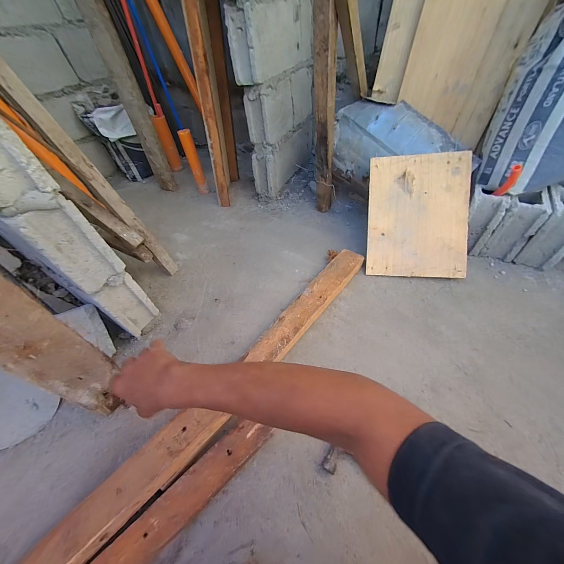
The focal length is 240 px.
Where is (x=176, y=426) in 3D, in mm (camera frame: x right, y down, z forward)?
(-219, 301, 493)

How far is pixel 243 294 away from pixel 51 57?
1764mm

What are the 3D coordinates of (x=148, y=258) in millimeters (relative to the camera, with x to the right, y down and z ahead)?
(-459, -81, 813)

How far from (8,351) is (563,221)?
1.31 meters

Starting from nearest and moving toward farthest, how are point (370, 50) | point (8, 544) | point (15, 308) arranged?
point (15, 308), point (8, 544), point (370, 50)

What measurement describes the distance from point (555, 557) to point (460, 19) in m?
1.18

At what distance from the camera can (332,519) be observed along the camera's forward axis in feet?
1.46

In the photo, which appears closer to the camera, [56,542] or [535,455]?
[56,542]

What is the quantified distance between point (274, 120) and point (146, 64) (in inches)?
38.23

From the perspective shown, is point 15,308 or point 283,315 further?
point 283,315

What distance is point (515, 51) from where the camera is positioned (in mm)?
697

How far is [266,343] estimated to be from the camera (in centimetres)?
64.6

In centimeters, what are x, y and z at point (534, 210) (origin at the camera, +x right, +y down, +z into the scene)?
(73.9, -20.9, 69.5)

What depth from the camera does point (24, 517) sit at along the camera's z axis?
487mm

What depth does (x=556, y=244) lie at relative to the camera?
2.366 ft

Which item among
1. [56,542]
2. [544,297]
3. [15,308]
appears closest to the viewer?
[15,308]

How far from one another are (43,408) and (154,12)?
6.384 feet

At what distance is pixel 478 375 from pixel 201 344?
0.74 meters

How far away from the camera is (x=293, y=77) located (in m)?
1.06

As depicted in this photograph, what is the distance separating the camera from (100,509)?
0.43m

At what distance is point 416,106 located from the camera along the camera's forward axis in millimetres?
859

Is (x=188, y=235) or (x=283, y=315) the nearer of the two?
(x=283, y=315)

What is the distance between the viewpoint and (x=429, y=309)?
0.72 meters
